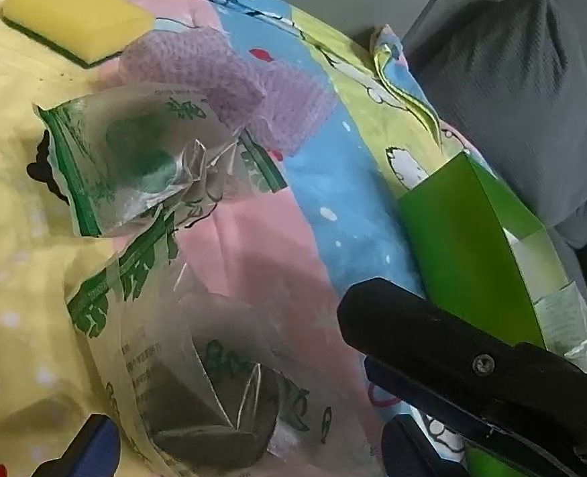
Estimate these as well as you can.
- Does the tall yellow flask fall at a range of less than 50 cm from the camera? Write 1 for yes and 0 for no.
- I don't see any tall yellow flask in this image.
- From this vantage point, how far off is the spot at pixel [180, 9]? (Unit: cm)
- 34.7 cm or so.
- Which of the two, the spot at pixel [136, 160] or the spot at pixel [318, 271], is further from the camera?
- It's the spot at pixel [318, 271].
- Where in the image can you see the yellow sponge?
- [76, 17]
